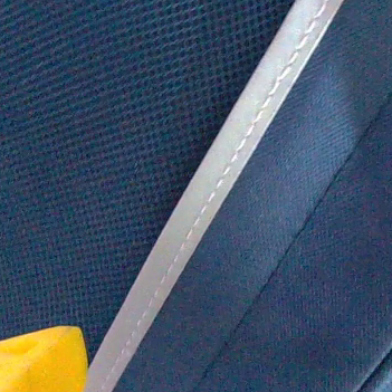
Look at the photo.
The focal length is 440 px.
Operator: If the gripper moves 20 millimetres in the direction it points, is it still short of the fabric at (58, 141), or not? Answer yes or no.
Robot: yes
Operator: Need to align with the fabric at (58, 141): what's my horizontal and vertical correction (mm)? A rough figure will do.
Robot: 51 to the left and 27 up
